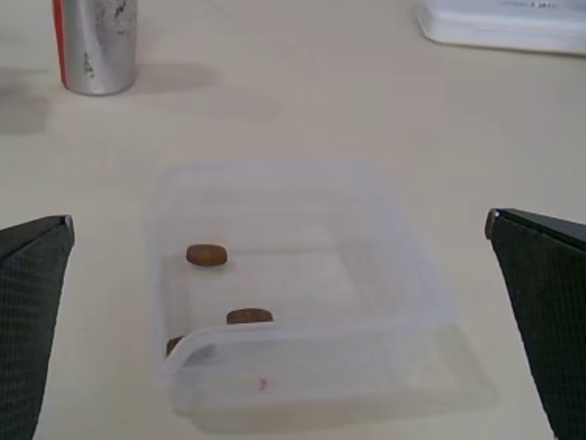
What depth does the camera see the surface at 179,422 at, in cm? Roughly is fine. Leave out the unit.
22
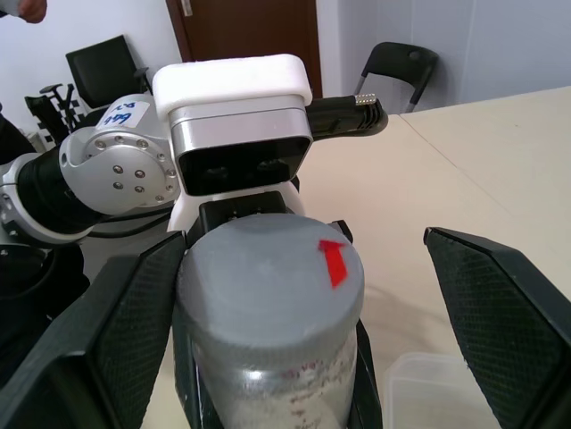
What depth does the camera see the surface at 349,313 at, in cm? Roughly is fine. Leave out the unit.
8
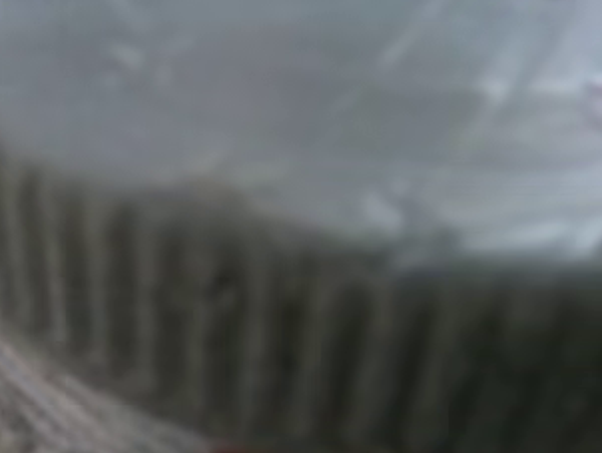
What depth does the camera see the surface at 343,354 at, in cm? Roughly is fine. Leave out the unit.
5
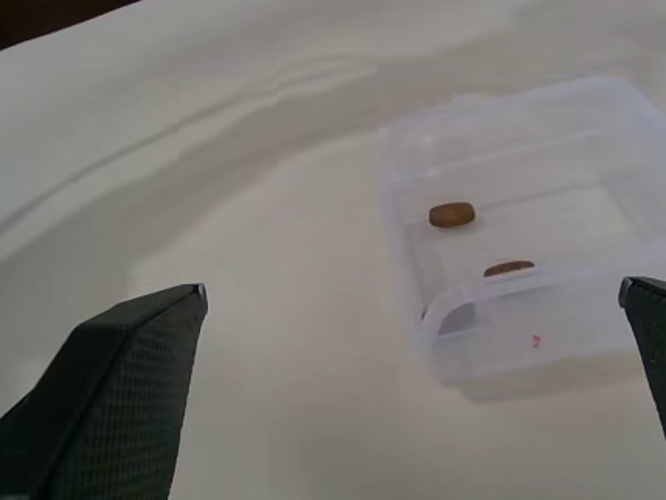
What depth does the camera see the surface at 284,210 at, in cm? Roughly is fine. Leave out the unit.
31
